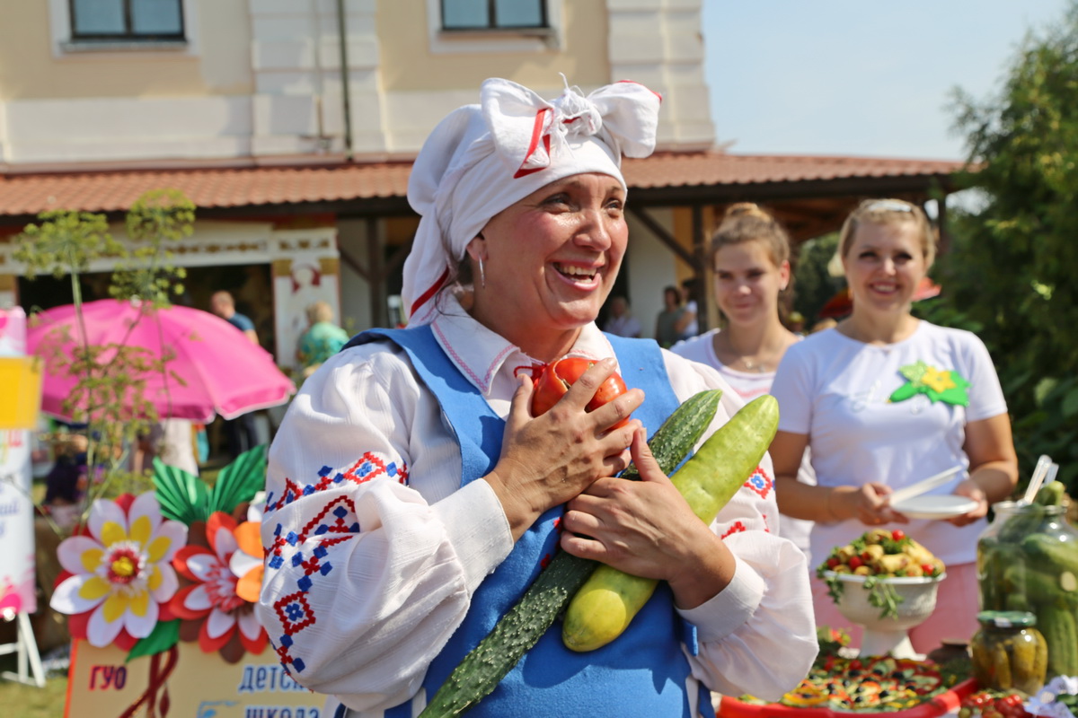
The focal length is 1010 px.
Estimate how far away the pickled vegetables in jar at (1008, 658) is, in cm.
251.0
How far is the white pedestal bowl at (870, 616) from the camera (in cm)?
274.8
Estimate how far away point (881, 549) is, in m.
2.789
